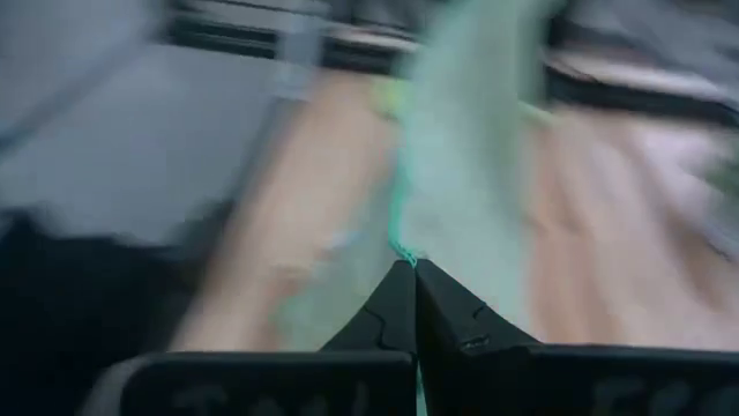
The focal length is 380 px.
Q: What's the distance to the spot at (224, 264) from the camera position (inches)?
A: 14.7 in
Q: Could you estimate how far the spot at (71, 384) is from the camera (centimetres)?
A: 29.5 cm
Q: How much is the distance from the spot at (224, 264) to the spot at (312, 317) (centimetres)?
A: 10.6 cm
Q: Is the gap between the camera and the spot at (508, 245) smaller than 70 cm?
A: yes
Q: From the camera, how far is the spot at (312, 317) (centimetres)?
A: 34.4 cm
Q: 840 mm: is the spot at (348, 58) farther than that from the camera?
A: no
